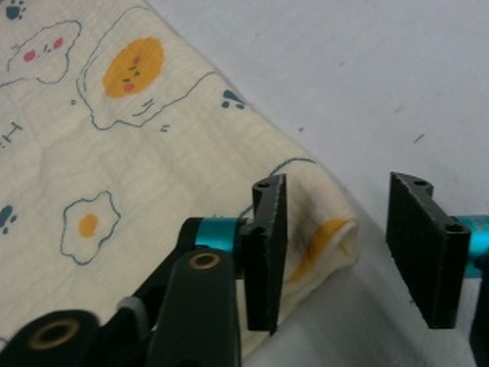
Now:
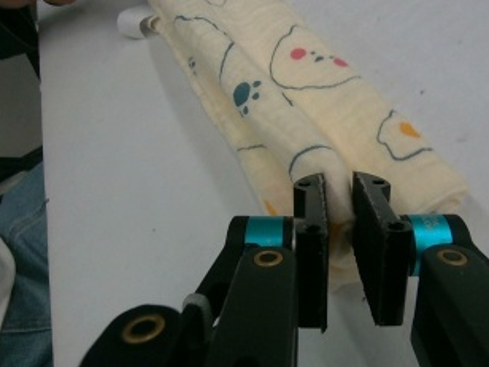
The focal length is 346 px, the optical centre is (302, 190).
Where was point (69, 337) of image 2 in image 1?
out of view
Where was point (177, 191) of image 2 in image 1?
[28, 271]
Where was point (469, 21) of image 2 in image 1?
[352, 37]
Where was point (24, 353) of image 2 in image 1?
out of view
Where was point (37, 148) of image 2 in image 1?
out of view
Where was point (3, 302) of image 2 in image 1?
out of view
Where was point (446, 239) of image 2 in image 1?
on the gripper
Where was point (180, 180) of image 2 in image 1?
[32, 255]
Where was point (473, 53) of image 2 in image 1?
[357, 77]
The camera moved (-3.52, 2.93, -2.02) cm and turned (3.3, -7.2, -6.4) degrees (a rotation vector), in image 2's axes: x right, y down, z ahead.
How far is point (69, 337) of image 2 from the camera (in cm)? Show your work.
Match in image 1: out of view, so can't triangulate
Depth ≈ 14.9 cm
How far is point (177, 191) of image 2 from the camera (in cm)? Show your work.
Match in image 1: (28, 271)
Lens distortion: small
Without the rotation = (28, 271) rotated by (-3.3, 7.2, 6.4) degrees = (82, 258)
Parallax in x = 82 - 177 = -95 px
Pixels from centre = 82 - 302 = -220 px
Depth = (focal length × move right - pixels from centre × move ahead) / parallax = (346 × (-3.52) - (-220) × (-2.02)) / (-95) = (-1217.92 - 444.4) / (-95) = -1662.32 / (-95) = 17.5 cm
